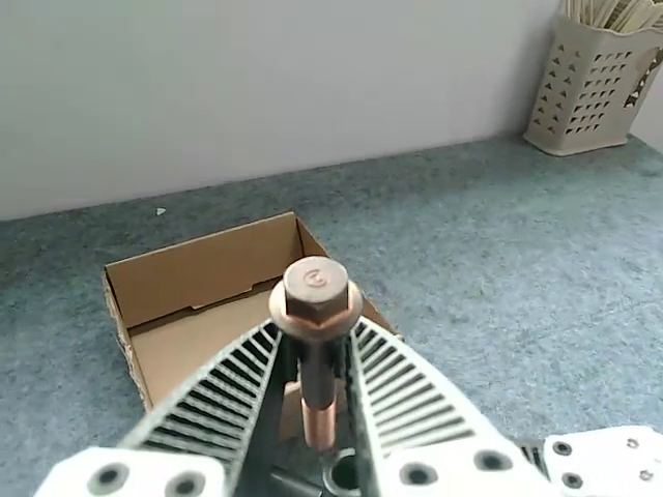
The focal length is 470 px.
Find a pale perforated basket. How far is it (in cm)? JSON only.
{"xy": [599, 87], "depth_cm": 57.7}
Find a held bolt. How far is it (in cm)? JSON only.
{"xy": [316, 296], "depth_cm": 11.0}
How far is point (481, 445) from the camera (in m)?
0.077
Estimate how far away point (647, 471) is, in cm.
12.4
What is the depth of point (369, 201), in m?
0.507
